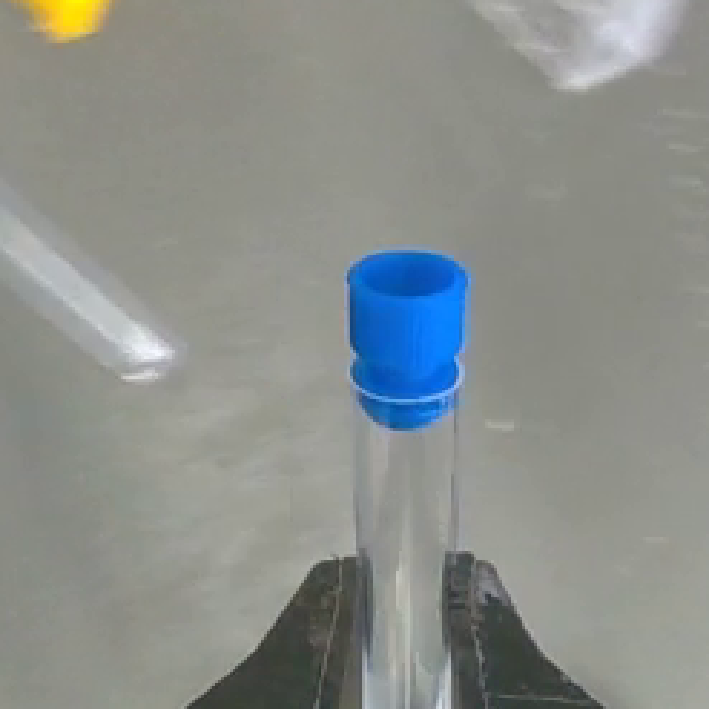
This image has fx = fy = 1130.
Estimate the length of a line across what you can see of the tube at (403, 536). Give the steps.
Physical size: about 1.2 cm
Opposite edges: (357, 536), (454, 536)
Apparent size = 454 - 357 = 97 px
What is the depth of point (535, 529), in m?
0.355
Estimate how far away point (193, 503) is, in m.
0.296
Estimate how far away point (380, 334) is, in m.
0.116
